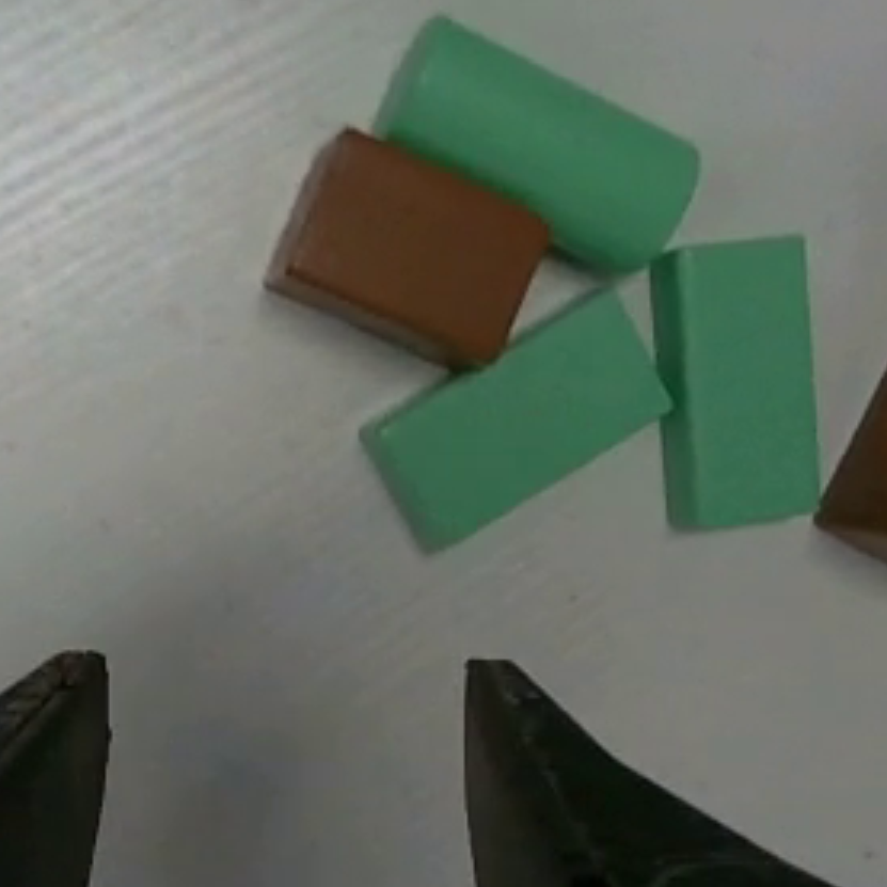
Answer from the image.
Viewed from the camera, which direction does the green cylinder at 542,142 move if it trades places with the brown block at 408,244: right or left? -> Left
Tracing a straight line with your finger from the brown block at 408,244 toward the green cylinder at 542,142, do you move right or left? -> Right
